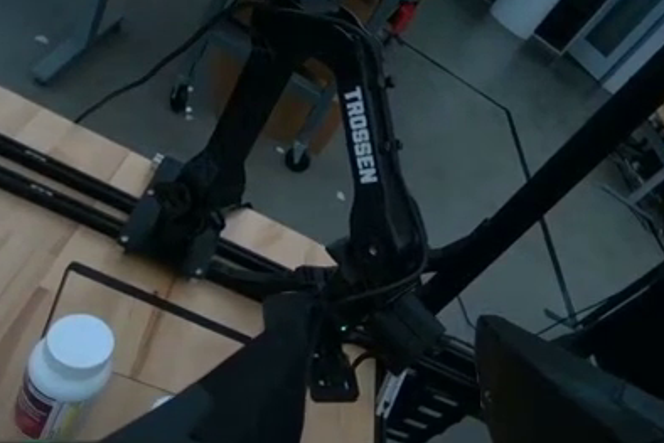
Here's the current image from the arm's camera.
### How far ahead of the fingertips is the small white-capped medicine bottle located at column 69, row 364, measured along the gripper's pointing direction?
~273 millimeters

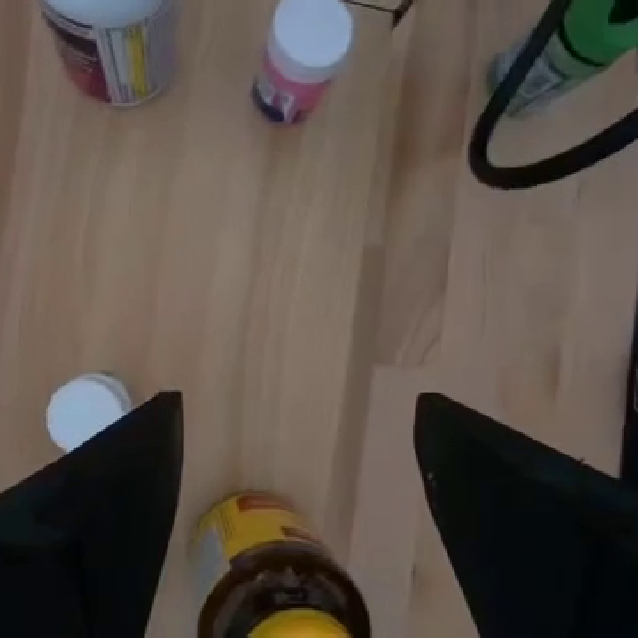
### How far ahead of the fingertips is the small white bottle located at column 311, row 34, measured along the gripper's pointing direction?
~200 millimeters

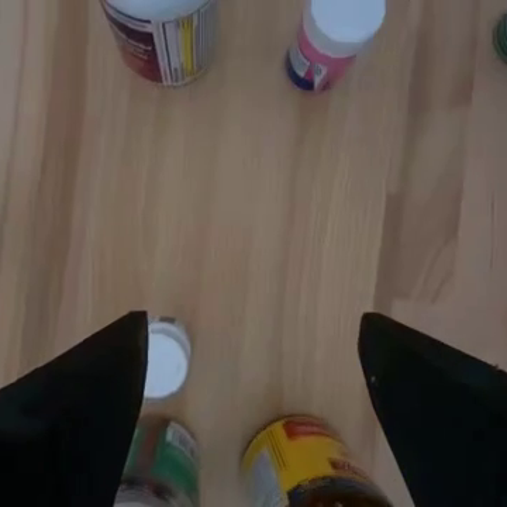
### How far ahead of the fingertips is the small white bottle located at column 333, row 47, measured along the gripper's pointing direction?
~164 millimeters

